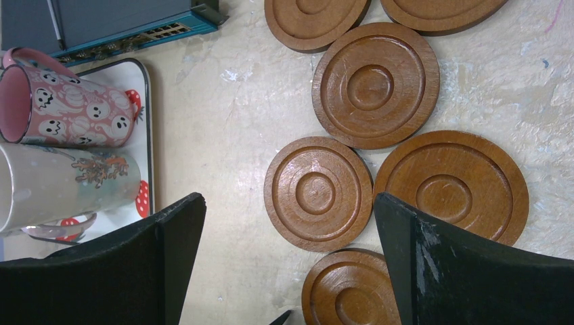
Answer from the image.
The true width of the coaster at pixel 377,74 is 11 centimetres.
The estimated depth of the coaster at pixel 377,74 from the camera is 26 centimetres.
